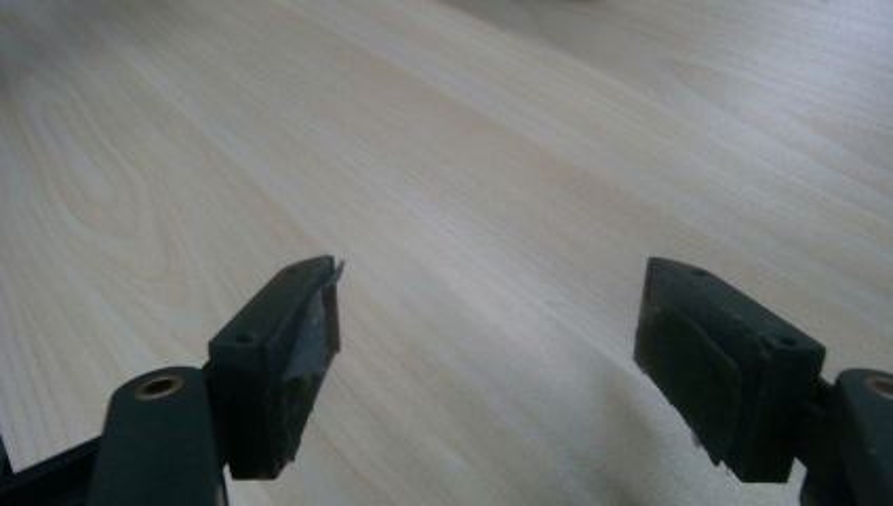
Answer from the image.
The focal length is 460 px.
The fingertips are 29 millimetres off the work surface.
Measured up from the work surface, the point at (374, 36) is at 0 millimetres.
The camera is 129 millimetres above the work surface.
